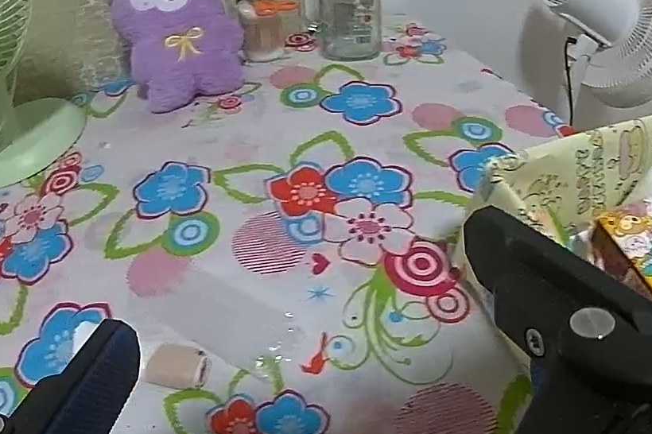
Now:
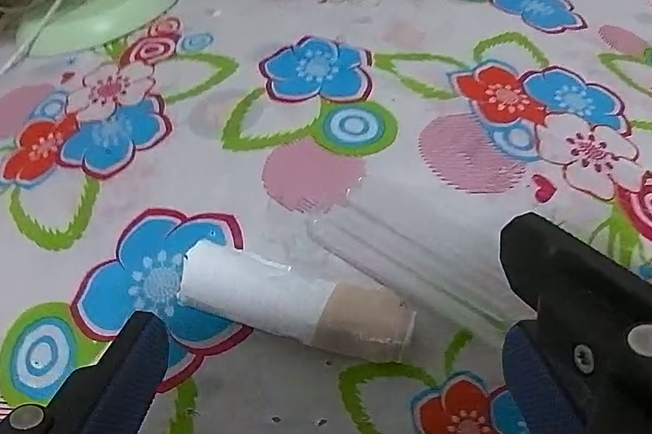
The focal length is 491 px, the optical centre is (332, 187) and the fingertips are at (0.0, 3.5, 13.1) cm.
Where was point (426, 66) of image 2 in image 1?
[250, 176]
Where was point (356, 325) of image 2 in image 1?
[170, 369]
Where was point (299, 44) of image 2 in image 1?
[161, 169]
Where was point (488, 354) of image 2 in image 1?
[259, 382]
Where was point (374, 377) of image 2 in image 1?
[185, 399]
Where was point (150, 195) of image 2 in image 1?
[59, 293]
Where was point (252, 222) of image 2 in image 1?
[118, 307]
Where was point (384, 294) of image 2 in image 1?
[190, 348]
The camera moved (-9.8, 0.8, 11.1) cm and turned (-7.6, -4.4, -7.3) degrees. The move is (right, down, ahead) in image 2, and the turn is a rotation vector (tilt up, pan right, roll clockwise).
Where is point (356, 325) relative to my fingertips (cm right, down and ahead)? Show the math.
Match in image 1: (170, 369)
Lens distortion: too large to triangulate
Depth by eye ≈ 17.8 cm
Right of the camera ≈ 0.9 cm
Down from the camera ≈ 5.2 cm
From the fingertips = (right, down, depth) − fingertips = (0.9, 5.2, 17.8) − (0.0, 3.5, 13.1) = (0.9, 1.7, 4.7) cm
Between the fingers? no
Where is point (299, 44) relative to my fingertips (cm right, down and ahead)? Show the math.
Match in image 1: (161, 169)
Lens distortion: too large to triangulate
Depth by eye ≈ 34.6 cm
Right of the camera ≈ -2.4 cm
Down from the camera ≈ -10.4 cm
From the fingertips = (right, down, depth) − fingertips = (-2.4, -10.4, 34.6) − (0.0, 3.5, 13.1) = (-2.4, -13.9, 21.5) cm
Between the fingers? no
